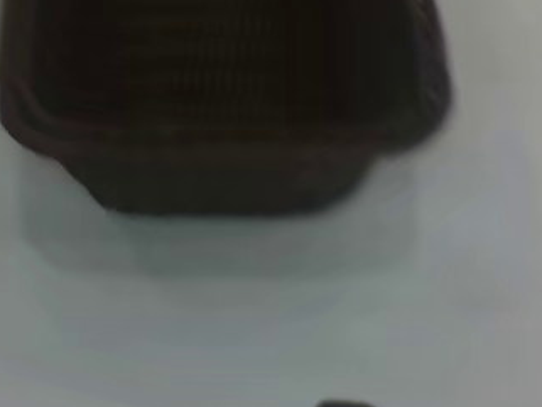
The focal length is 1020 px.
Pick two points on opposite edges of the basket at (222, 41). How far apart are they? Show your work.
Physical span ≈ 19.0 cm
Edge pixels: (2, 10), (434, 10)
Span in the image = 434 - 2 = 432 px
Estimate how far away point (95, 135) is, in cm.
42.0
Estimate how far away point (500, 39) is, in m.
0.587
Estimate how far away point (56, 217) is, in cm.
51.8
